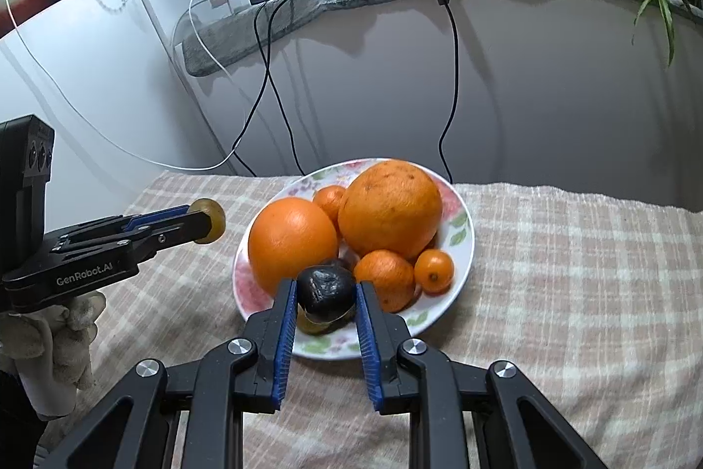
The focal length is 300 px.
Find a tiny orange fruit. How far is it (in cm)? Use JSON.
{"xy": [433, 271], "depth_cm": 15.7}
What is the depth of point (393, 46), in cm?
33.0
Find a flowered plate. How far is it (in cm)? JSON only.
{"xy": [456, 231], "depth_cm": 19.2}
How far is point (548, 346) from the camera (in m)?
0.135
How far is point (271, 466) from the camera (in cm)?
13.3
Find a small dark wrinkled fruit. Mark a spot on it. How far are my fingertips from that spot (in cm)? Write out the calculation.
Where the fingertips would meet: at (325, 295), depth ≈ 12.9 cm
Small dark wrinkled fruit: at (324, 288), depth ≈ 11.5 cm
Forward = object depth - fingertip depth = 11.5 - 12.9 = -1.4 cm
Right of the fingertips ≈ 0.0 cm
Down from the fingertips ≈ -0.7 cm
Straight-line distance = √(forward² + right² + down²) = √((-1.4)² + 0.0² + (-0.7)²) = 1.6 cm
